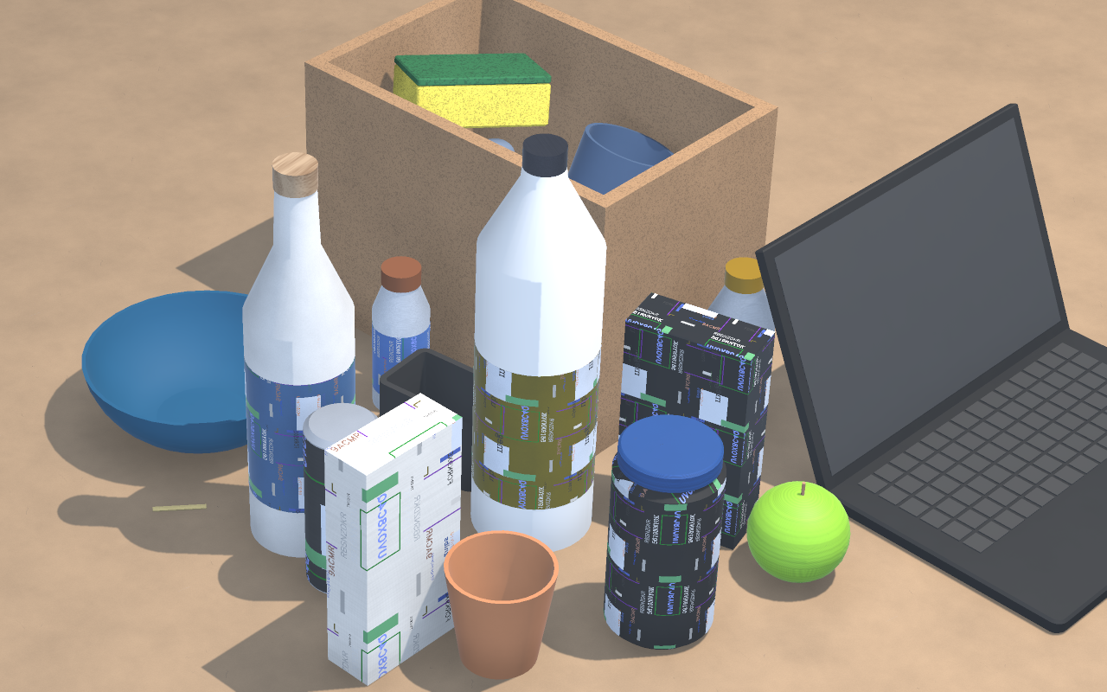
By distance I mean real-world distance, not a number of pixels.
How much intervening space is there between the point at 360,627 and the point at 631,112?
529mm

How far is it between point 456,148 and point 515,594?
1.130 ft

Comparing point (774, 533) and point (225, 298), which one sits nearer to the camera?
point (774, 533)

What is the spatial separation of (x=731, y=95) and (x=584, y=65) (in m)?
0.146

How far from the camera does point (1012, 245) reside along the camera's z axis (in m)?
2.085

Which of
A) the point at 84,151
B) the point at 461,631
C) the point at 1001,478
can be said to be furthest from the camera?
the point at 84,151

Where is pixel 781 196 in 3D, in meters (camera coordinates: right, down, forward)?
(0.198, -0.129, 2.311)

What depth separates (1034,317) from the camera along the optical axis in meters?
2.107

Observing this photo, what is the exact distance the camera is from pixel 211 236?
7.306ft

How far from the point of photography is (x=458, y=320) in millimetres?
2032

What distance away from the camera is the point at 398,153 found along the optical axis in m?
1.997

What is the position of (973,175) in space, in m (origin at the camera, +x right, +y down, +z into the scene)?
(0.323, -0.131, 2.050)

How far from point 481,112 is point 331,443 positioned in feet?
1.211

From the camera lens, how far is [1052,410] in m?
2.042

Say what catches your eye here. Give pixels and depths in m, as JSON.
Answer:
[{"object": "sponge", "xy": [476, 88], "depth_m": 2.030}, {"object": "laptop", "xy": [952, 374], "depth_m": 2.041}]

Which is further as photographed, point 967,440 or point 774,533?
point 967,440

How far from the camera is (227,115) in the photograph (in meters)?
2.393

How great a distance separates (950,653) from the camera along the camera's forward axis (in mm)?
1826
